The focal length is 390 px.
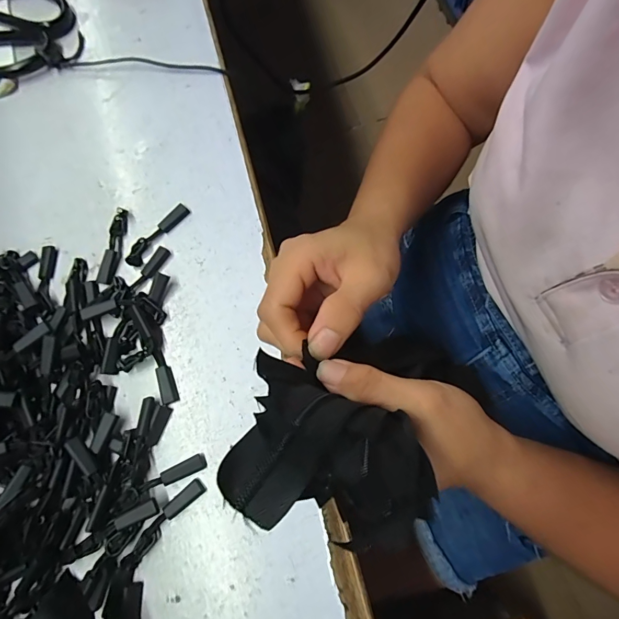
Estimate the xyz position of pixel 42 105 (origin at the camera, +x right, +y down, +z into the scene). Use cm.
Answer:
(-21.3, -16.3, 30.9)

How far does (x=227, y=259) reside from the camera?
26.8 centimetres

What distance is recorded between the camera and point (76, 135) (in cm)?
30.1

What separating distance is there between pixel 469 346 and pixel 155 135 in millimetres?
296

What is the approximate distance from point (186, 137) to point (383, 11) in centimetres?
156.0

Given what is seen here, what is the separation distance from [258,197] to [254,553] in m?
0.229

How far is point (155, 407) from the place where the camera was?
237 mm

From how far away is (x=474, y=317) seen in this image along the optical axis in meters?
0.306

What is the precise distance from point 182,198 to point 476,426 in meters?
0.239

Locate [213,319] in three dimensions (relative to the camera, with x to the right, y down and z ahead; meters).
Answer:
(-0.064, 0.007, 0.258)

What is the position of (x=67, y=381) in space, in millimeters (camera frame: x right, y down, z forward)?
(-152, 45, 243)

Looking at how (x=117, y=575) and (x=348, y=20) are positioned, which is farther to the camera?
(x=348, y=20)

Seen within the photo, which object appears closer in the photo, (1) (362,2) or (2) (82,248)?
(2) (82,248)

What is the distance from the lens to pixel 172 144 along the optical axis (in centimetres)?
29.8

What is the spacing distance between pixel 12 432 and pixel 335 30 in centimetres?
171.0

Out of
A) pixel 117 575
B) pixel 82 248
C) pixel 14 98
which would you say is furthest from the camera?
pixel 14 98

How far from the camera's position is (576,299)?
198 mm

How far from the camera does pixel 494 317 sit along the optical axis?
0.964 ft

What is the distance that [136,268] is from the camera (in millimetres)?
265

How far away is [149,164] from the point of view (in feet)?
0.954

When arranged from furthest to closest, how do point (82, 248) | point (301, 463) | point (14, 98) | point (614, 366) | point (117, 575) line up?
point (14, 98) > point (82, 248) > point (117, 575) > point (614, 366) > point (301, 463)

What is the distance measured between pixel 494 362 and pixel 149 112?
328 mm

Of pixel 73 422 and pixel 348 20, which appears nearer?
pixel 73 422
